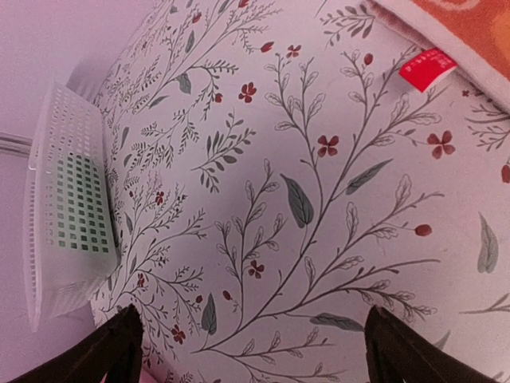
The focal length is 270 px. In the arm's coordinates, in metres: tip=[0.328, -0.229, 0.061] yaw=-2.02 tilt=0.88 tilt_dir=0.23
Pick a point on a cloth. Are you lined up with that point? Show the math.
Cloth: at (273, 215)
Spot straight below the gripper: (317, 298)
Error right in the picture ≈ -0.029 m
Error up in the picture ≈ 0.048 m
Picture right, in the arm's axes = (cos(yaw), sin(yaw)) = (cos(-2.02), sin(-2.02)) = (-0.434, -0.901)
Picture up, in the arm's axes = (-sin(yaw), cos(yaw)) = (0.901, -0.434)
Move = error right × picture right + error up × picture up = -0.029 × (-0.434, -0.901) + 0.048 × (0.901, -0.434) = (0.056, 0.005) m
New position = tip + move = (0.328, -0.229) + (0.056, 0.005) = (0.384, -0.224) m
Distance to move = √(0.056² + 0.005²) = 0.056 m
Lined up (within 0.02 m)? 0.056 ≥ 0.02, so no
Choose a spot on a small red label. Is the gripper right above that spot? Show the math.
Small red label: at (424, 71)
Spot straight below the gripper: (317, 298)
Error right in the picture ≈ 0.070 m
Error up in the picture ≈ 0.101 m
Picture right, in the arm's axes = (cos(yaw), sin(yaw)) = (cos(-2.02), sin(-2.02)) = (-0.434, -0.901)
Picture up, in the arm's axes = (-sin(yaw), cos(yaw)) = (0.901, -0.434)
Move = error right × picture right + error up × picture up = 0.070 × (-0.434, -0.901) + 0.101 × (0.901, -0.434) = (0.061, -0.107) m
New position = tip + move = (0.328, -0.229) + (0.061, -0.107) = (0.389, -0.336) m
Distance to move = √(0.061² + (-0.107)²) = 0.123 m
Lined up (within 0.02 m)? 0.123 ≥ 0.02, so no
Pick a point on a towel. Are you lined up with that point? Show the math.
Towel: at (449, 23)
Spot straight below the gripper: (317, 298)
Error right in the picture ≈ 0.093 m
Error up in the picture ≈ 0.130 m
Picture right, in the arm's axes = (cos(yaw), sin(yaw)) = (cos(-2.02), sin(-2.02)) = (-0.434, -0.901)
Picture up, in the arm's axes = (-sin(yaw), cos(yaw)) = (0.901, -0.434)
Move = error right × picture right + error up × picture up = 0.093 × (-0.434, -0.901) + 0.130 × (0.901, -0.434) = (0.077, -0.140) m
New position = tip + move = (0.328, -0.229) + (0.077, -0.140) = (0.405, -0.369) m
Distance to move = √(0.077² + (-0.140)²) = 0.160 m
Lined up (within 0.02 m)? 0.160 ≥ 0.02, so no
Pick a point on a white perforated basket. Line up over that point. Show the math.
White perforated basket: at (69, 253)
Spot straight below the gripper: (317, 298)
Error right in the picture ≈ -0.225 m
Error up in the picture ≈ 0.014 m
Picture right, in the arm's axes = (cos(yaw), sin(yaw)) = (cos(-2.02), sin(-2.02)) = (-0.434, -0.901)
Picture up, in the arm's axes = (-sin(yaw), cos(yaw)) = (0.901, -0.434)
Move = error right × picture right + error up × picture up = -0.225 × (-0.434, -0.901) + 0.014 × (0.901, -0.434) = (0.110, 0.197) m
New position = tip + move = (0.328, -0.229) + (0.110, 0.197) = (0.438, -0.032) m
Distance to move = √(0.110² + 0.197²) = 0.226 m
Lined up to begin with (within 0.02 m)? 0.226 ≥ 0.02, so no
